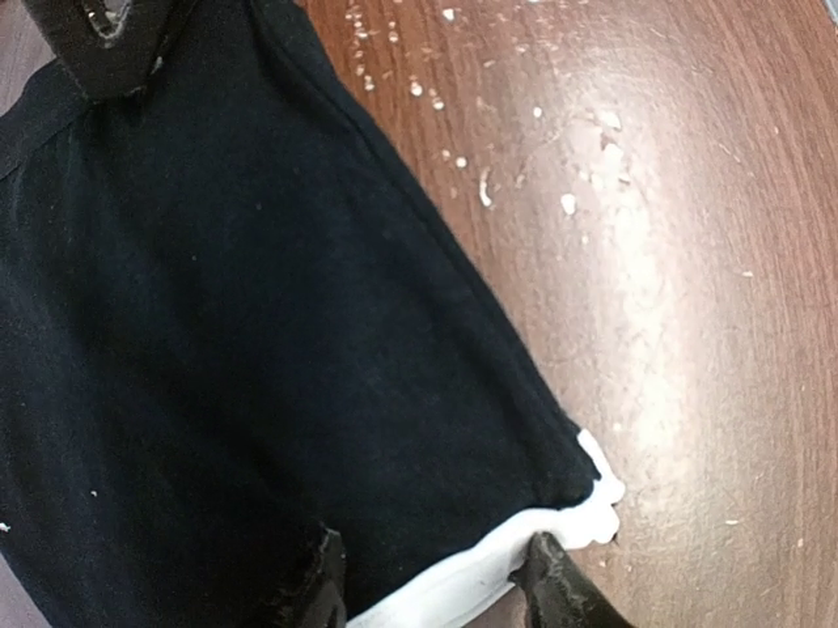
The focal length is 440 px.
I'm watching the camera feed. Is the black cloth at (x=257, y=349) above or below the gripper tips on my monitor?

Above

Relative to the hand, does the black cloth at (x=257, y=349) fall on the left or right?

Left

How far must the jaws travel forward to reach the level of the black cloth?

17 mm

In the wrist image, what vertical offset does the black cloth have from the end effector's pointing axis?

Up: 45 mm

